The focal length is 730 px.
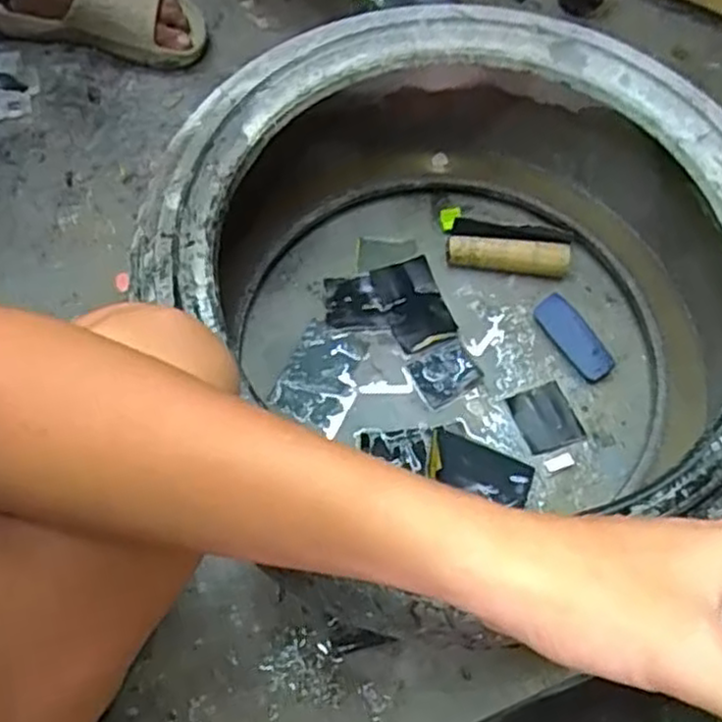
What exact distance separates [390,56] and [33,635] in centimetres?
59.4

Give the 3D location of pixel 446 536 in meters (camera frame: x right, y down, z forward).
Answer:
(0.027, 0.055, 0.227)

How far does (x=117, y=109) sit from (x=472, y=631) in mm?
773

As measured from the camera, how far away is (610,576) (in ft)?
0.707

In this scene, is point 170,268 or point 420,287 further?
point 420,287

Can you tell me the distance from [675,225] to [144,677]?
738 millimetres

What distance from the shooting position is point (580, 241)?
88.2 cm

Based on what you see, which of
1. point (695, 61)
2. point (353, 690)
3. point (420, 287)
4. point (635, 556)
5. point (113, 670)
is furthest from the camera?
point (695, 61)

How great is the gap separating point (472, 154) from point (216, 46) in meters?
0.388

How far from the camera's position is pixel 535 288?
2.873 ft

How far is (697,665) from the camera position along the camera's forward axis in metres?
0.196

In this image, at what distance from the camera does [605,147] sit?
84.9cm

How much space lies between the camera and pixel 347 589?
517mm

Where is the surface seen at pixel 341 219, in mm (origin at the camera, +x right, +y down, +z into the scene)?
(-23, -171, 889)

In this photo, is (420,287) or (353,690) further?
(420,287)

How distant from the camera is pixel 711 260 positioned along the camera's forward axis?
0.816 m

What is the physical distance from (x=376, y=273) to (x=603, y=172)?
295mm

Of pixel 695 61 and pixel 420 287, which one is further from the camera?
pixel 695 61

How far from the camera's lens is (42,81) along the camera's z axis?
3.125 ft

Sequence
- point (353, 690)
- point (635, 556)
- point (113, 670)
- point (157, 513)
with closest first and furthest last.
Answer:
point (635, 556) < point (157, 513) < point (113, 670) < point (353, 690)

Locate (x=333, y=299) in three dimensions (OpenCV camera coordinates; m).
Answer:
(-0.032, -0.070, 0.842)

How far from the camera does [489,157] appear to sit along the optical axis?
0.891m

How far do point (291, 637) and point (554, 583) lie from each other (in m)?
0.532
